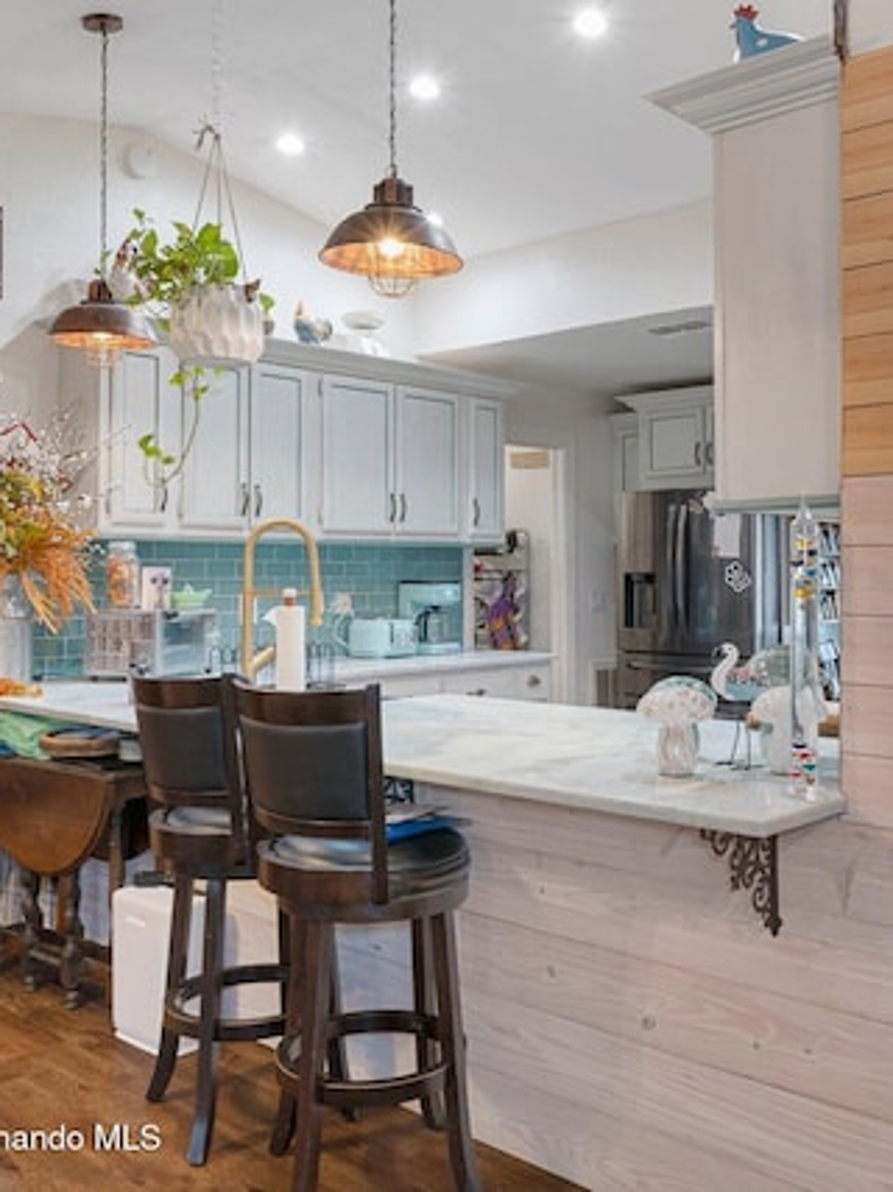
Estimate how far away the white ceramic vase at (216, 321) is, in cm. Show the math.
Endpoints: (167, 326), (265, 326)
Actual size ≈ 22.7 cm
Size in pixels = 265 − 167 = 98 px
Focal length ≈ 1170 px
Distance from the camera = focal length × actual size ÷ size in pixels = 1170 × 22.7 ÷ 98 = 271.0 cm
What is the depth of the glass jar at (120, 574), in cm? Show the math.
Endpoints: (122, 541), (122, 608)
Actual size ≈ 25.5 cm
Size in pixels = 608 − 541 = 67 px
Distance from the camera = focal length × actual size ÷ size in pixels = 1170 × 25.5 ÷ 67 = 445.3 cm
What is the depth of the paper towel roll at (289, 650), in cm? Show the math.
Endpoints: (289, 597), (291, 691)
Actual size ≈ 22.7 cm
Size in pixels = √((291 − 289)² + (691 − 597)²) = 94 px
Distance from the camera = focal length × actual size ÷ size in pixels = 1170 × 22.7 ÷ 94 = 282.5 cm
